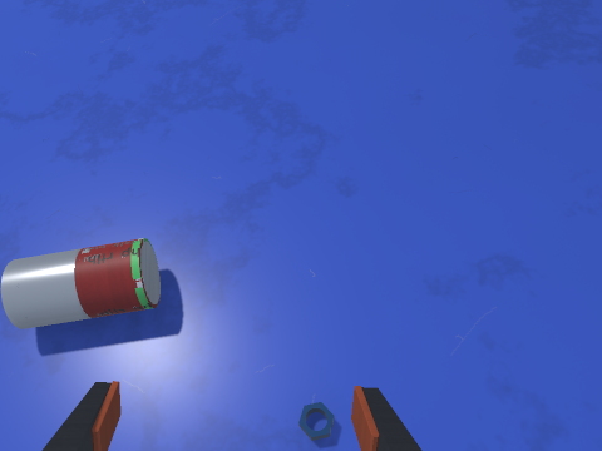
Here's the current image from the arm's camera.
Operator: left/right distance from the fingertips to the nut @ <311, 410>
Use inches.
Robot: It's 0.9 in right.
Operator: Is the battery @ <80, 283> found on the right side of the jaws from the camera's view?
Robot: No.
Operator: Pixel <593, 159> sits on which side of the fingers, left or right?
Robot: It's right for pixel <593, 159>.
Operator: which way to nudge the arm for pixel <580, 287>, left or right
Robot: Right, I think.
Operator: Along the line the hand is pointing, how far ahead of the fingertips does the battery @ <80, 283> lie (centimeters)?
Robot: Looks like 4.1 cm.
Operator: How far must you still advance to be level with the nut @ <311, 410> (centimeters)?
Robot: 1.6 cm ahead.
